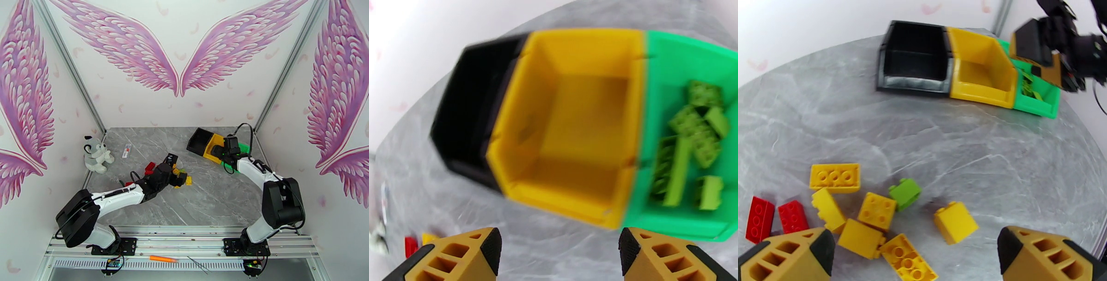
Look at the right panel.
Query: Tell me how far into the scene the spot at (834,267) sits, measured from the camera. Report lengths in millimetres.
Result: About 175 mm
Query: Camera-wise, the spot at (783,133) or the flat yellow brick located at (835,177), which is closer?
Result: The flat yellow brick located at (835,177)
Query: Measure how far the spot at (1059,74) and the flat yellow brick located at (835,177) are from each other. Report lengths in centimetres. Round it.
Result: About 34 cm
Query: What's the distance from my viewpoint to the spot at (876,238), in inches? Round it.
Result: About 7 in
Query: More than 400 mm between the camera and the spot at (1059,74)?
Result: No
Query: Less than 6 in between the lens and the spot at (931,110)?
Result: No
